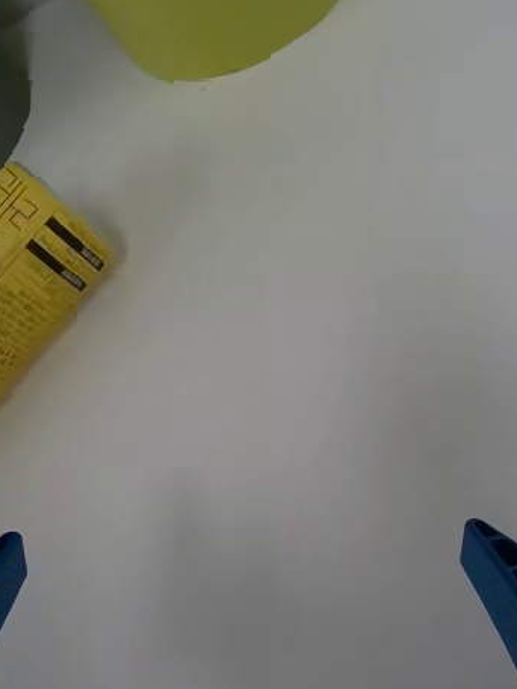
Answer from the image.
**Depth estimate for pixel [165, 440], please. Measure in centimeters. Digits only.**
25.2

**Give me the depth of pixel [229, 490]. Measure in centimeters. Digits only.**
23.2

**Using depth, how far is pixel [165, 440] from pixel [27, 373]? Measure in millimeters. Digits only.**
94

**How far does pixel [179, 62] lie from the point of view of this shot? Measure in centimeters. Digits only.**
33.2

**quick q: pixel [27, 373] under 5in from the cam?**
nope

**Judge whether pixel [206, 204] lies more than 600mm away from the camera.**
nope

